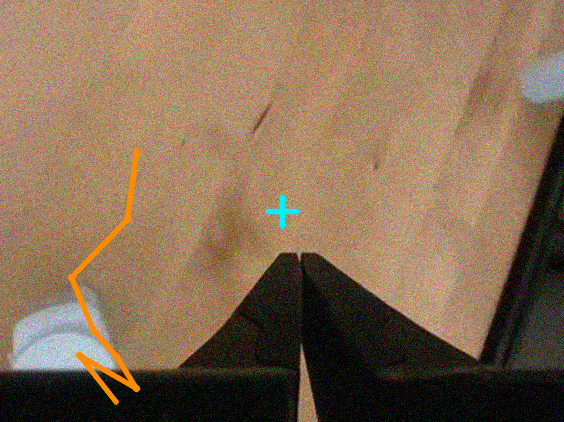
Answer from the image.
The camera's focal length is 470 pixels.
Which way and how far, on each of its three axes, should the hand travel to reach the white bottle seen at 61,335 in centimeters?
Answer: 8.4 cm left, 5.7 cm down, 5.4 cm forward
